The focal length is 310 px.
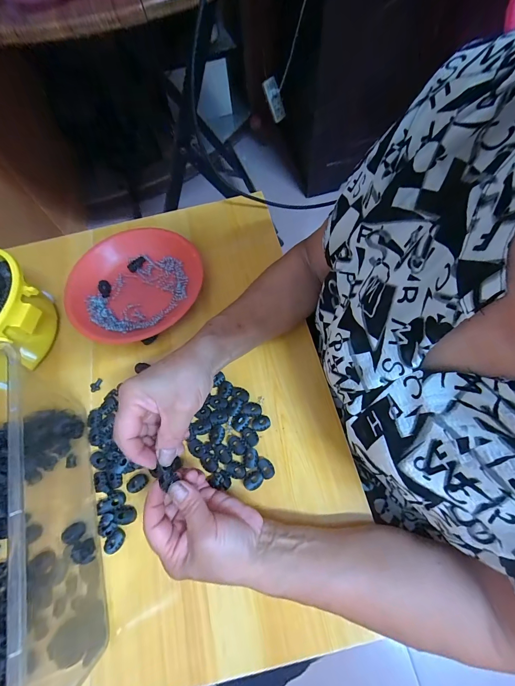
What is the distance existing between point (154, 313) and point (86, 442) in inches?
7.30

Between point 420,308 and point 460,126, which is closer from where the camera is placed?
point 460,126

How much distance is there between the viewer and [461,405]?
0.664 feet

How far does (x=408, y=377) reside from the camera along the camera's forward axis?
22.6 centimetres

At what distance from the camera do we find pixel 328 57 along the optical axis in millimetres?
844

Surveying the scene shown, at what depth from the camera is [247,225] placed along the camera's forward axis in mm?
505

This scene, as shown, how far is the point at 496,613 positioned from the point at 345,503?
0.440 feet

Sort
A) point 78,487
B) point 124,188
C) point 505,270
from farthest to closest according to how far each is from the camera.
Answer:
point 124,188
point 78,487
point 505,270

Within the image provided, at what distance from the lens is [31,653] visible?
0.288m

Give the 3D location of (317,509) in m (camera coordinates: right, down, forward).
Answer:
(0.064, 0.178, 0.329)

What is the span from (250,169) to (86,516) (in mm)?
1386

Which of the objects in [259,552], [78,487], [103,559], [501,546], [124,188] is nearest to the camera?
[501,546]

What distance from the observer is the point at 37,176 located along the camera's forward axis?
1.067m

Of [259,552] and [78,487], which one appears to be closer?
[259,552]

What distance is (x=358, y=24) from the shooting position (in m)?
0.749

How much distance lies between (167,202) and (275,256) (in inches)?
44.14

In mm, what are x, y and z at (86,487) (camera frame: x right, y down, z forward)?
(-196, 166, 352)

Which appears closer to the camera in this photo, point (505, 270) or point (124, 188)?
point (505, 270)

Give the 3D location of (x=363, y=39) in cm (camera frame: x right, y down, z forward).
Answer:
(26.9, -77.3, 78.3)

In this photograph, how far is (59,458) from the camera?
36.4 cm

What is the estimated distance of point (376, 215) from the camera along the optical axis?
228 millimetres

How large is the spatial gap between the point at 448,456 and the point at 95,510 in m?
0.355

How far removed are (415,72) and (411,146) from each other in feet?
3.389
